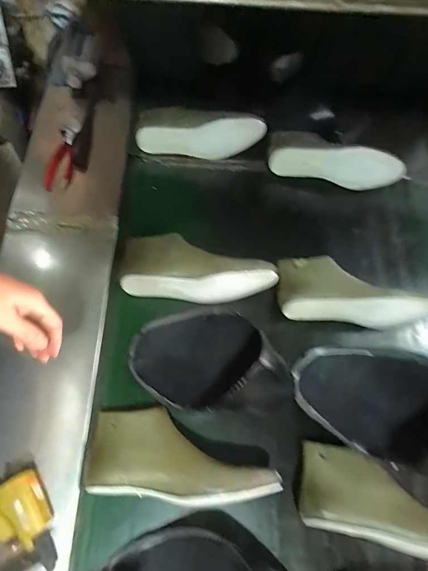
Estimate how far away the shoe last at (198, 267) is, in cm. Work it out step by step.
Edges: (120, 262), (278, 278)
Real size ≈ 29.8 cm
Apparent size = √((278 - 120)² + (278 - 262)²) = 159 px
Focal length ≈ 350 px
Depth = focal length × real size / apparent size = 350 × 29.8 / 159 = 65.6 cm
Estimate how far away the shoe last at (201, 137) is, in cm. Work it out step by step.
Edges: (135, 129), (261, 140)
Real size ≈ 28.5 cm
Apparent size = √((261 - 135)² + (140 - 129)²) = 126 px
Depth = focal length × real size / apparent size = 350 × 28.5 / 126 = 79.2 cm
